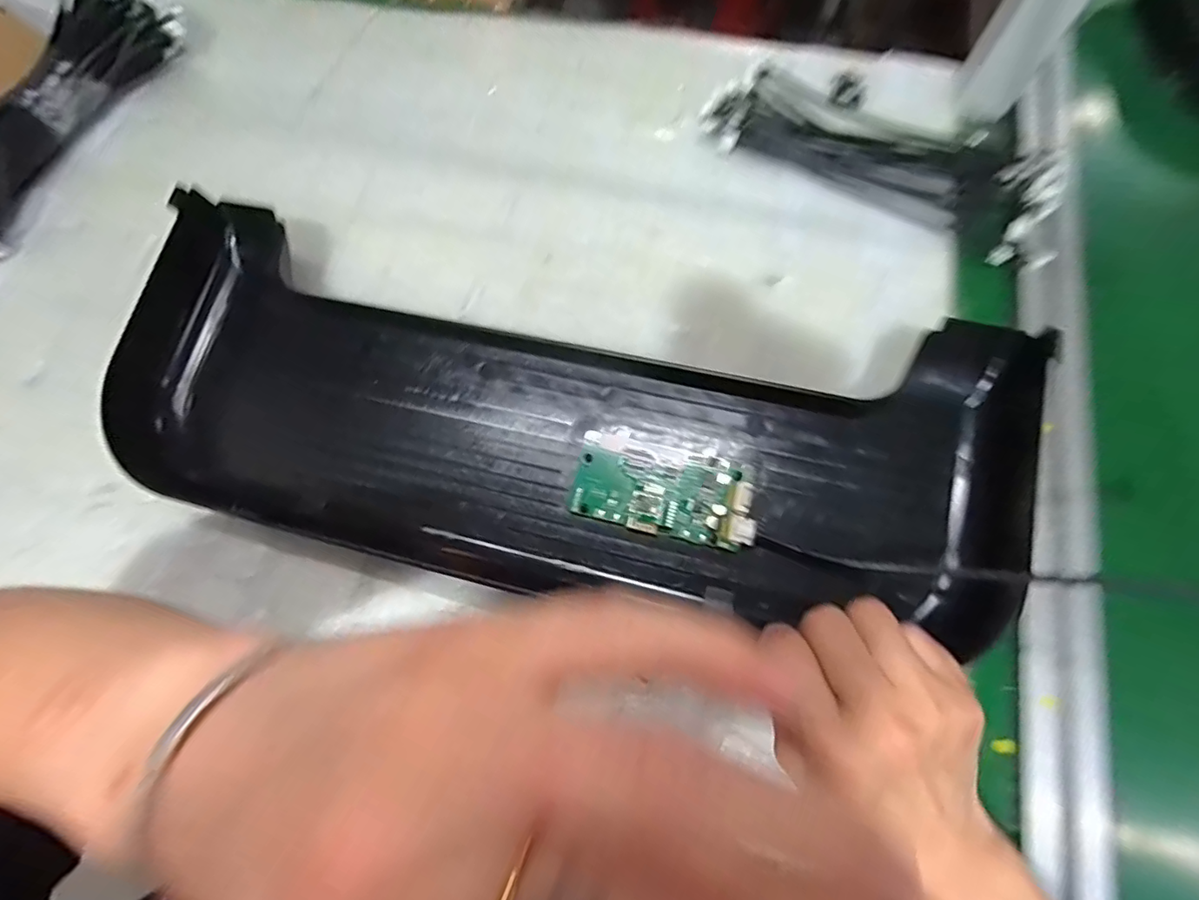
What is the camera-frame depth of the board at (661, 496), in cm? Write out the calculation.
Opposite edges: (575, 472), (757, 523)
Actual span parallel to the image plane ≈ 10.4 cm
Span in pixels = √((757 − 575)² + (523 − 472)²) = 189 px
Focal length ≈ 550 px
Distance = focal length × actual span / span in pixels = 550 × 10.4 / 189 = 30.3 cm
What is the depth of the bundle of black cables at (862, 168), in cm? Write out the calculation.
Opposite edges: (731, 84), (1047, 219)
Actual span parallel to the image plane ≈ 26.1 cm
Span in pixels = √((1047 − 731)² + (219 − 84)²) = 344 px
Distance = focal length × actual span / span in pixels = 550 × 26.1 / 344 = 41.7 cm
